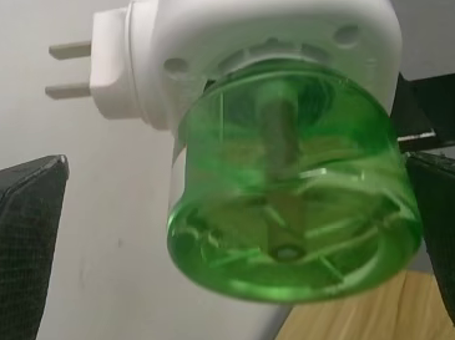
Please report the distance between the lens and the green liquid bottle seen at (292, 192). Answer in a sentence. Looking through the camera, the green liquid bottle seen at (292, 192) is about 8.2 centimeters away.
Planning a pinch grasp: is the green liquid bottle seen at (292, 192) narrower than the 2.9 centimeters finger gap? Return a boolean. false
